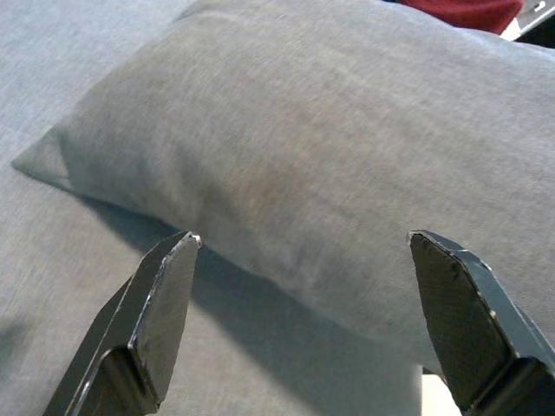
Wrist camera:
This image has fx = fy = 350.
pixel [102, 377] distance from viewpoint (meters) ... 0.065
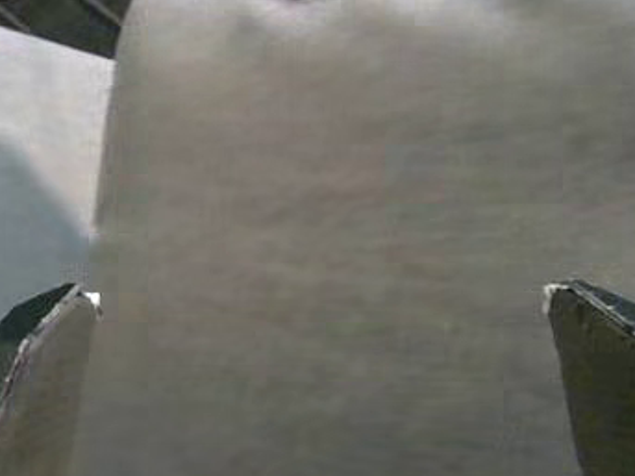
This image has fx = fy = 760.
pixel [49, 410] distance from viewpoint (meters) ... 0.088
